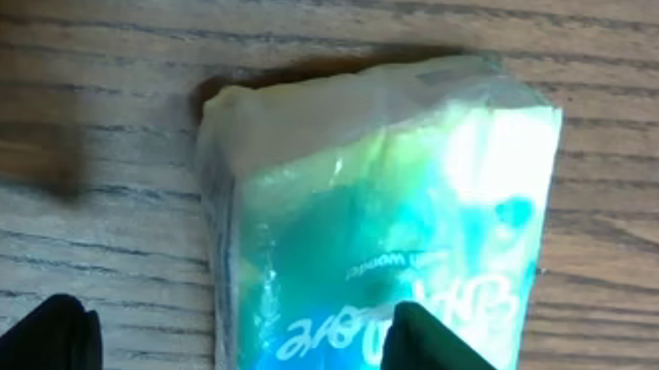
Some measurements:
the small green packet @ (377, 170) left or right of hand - Right.
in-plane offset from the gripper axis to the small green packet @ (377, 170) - Right: 2.1 centimetres, up: 2.4 centimetres.
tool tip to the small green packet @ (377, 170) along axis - 0.7 centimetres.
